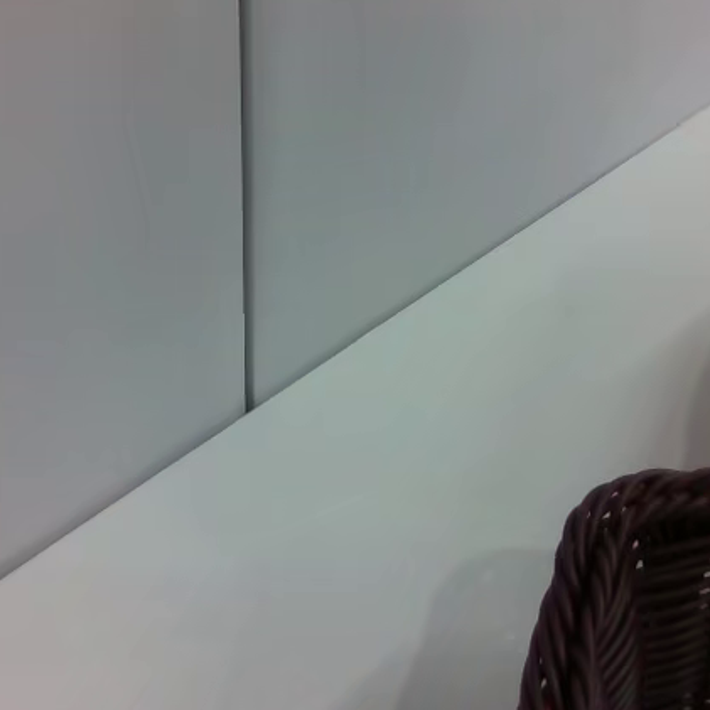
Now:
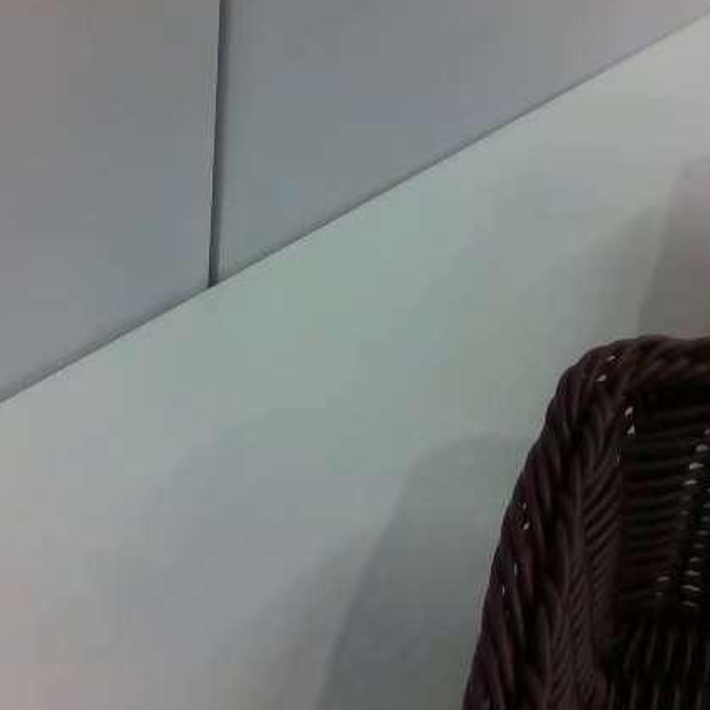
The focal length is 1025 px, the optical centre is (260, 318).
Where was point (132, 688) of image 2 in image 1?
out of view
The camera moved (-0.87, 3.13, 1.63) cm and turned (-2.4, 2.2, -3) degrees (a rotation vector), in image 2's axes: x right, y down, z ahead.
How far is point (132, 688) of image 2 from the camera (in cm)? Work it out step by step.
In image 1: out of view, so can't triangulate
Depth ≈ 33.4 cm
